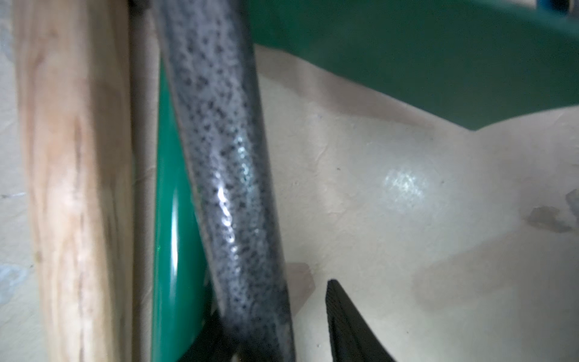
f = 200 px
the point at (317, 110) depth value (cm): 10.3
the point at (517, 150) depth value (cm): 12.1
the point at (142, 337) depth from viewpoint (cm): 10.0
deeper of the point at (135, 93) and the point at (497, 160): point at (497, 160)
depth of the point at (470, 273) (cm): 12.2
